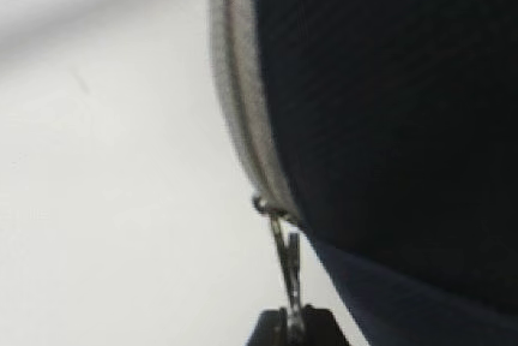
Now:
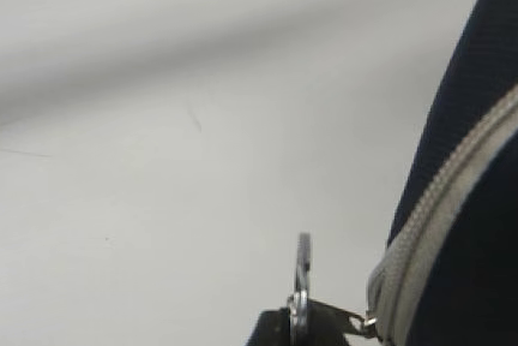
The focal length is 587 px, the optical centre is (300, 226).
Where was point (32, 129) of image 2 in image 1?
out of view
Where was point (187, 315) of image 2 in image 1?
[83, 288]
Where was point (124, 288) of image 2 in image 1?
[7, 272]
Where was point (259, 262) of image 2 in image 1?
[164, 215]
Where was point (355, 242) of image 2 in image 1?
hidden
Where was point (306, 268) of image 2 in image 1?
moved
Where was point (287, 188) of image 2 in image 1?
[191, 130]
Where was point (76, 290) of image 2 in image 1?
out of view
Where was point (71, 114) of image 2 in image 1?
out of view
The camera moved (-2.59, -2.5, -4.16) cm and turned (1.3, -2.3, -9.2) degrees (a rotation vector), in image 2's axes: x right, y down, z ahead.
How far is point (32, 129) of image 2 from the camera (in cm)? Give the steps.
Same point in image 1: out of view, so can't triangulate
Depth ≈ 38.8 cm
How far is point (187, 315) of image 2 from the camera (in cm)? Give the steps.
Same point in image 1: (83, 288)
Lens distortion: small
Corrected for the turn = (83, 288) rotated by (-1.3, 2.3, 9.2) degrees = (101, 267)
Shift in x = 101 - 187 = -86 px
Pixels from centre = 101 - 300 = -199 px
Depth = (focal length * move right - pixels from centre * move ahead) / shift = (587 * (-2.59) - (-199) * (-4.16)) / (-86) = (-1520.33 - 827.84) / (-86) = -2348.17 / (-86) = 27.3 cm
